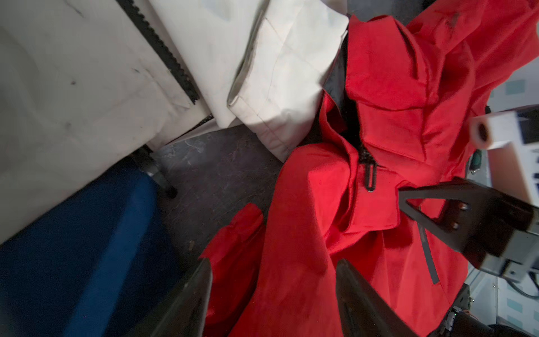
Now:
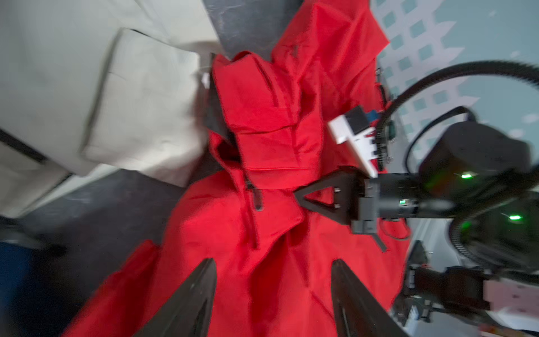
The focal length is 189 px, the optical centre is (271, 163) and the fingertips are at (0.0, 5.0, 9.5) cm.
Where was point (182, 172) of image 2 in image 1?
[288, 147]
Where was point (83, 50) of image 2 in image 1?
out of view
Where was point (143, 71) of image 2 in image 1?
[291, 25]
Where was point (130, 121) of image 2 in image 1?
[268, 78]
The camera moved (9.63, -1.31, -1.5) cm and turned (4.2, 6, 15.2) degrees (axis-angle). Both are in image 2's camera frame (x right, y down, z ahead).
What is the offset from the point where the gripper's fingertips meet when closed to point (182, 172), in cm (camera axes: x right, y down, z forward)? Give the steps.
Same point in image 1: (288, 147)
Lens distortion: small
Without the rotation = (288, 147) rotated by (-4.2, -6, -15.2) degrees = (265, 160)
Parallax in x = 265 - 182 = 83 px
Pixels from centre = 265 - 271 = -6 px
Depth = (focal length × move right - pixels from centre × move ahead) / parallax = (189 × 9.63 - (-6) × (-1.5)) / 83 = (1820.07 - 9) / 83 = 1811.07 / 83 = 21.8 cm
Right of the camera = (x - centre x) × depth / focal length = (182 - 271) × 21.8 / 189 = -10.3 cm
Down from the camera = (y - centre y) × depth / focal length = (172 - 163) × 21.8 / 189 = 1.0 cm
Offset = (right, down, depth) - fingertips = (-10.3, 1.0, 21.8) - (0.0, 5.0, 9.5) = (-10.3, -4.0, 12.3) cm
If I closed now, would that point be between the fingertips? no
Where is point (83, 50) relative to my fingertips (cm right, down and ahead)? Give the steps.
Same point in image 1: out of view, so can't triangulate
Estimated depth ≈ 15.2 cm
Right of the camera ≈ -15.3 cm
Down from the camera ≈ -8.6 cm
Offset = (right, down, depth) - fingertips = (-15.3, -8.6, 15.2) - (0.0, 5.0, 9.5) = (-15.3, -13.6, 5.7) cm
If I closed now, would that point be between the fingertips? no
